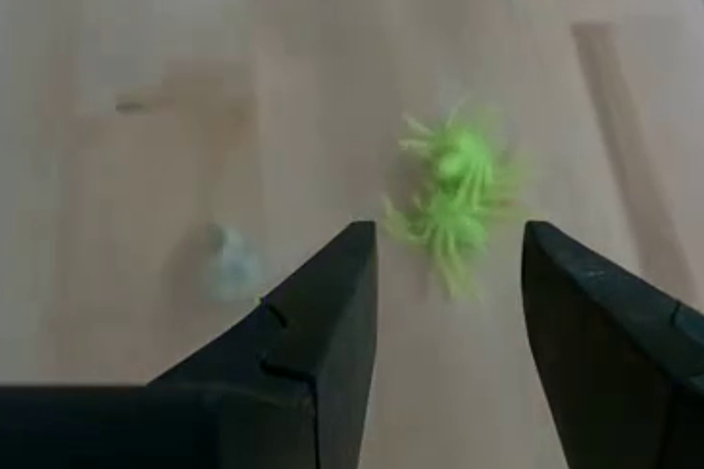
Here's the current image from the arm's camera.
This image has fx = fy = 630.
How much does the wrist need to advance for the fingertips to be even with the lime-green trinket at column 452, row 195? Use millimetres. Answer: 39 millimetres
